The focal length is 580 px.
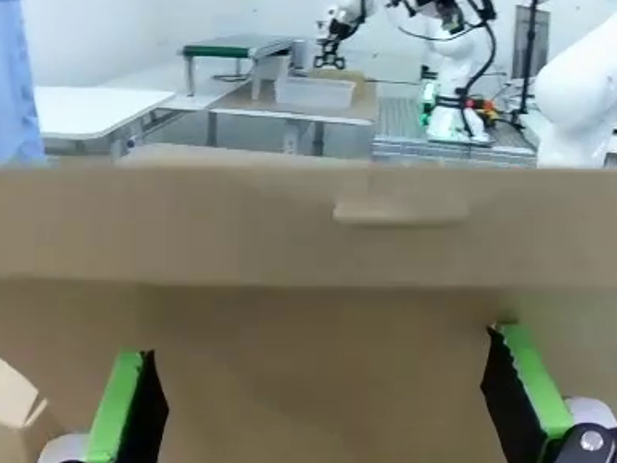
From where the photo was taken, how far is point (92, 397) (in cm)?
16.0

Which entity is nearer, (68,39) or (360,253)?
(360,253)

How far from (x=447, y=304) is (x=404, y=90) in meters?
2.901

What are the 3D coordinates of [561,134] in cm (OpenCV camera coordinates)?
(37.8, -14.1, 80.5)

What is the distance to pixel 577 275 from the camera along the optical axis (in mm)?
120

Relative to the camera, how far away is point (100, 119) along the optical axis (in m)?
1.337

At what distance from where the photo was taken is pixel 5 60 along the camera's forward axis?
2.452 ft

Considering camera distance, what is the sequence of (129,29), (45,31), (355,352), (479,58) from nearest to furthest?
1. (355,352)
2. (479,58)
3. (45,31)
4. (129,29)

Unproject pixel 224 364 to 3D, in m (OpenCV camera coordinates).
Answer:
(-0.021, 0.033, 0.142)

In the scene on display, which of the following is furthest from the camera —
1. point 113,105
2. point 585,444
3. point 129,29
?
point 129,29

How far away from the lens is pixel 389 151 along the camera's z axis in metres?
1.935

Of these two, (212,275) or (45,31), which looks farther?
(45,31)

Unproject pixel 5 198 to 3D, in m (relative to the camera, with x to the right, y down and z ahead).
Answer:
(-0.064, -0.006, 0.112)

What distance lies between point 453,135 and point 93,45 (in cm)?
188.6

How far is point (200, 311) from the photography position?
0.129 meters

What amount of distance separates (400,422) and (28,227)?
11.0cm

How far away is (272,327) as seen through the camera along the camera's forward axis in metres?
0.132

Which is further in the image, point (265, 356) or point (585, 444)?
point (265, 356)

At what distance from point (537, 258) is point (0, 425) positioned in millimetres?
275

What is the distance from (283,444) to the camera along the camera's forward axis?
16.7cm

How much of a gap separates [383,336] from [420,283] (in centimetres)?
1.9

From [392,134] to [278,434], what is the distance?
193.1 cm

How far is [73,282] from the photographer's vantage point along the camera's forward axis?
123 mm
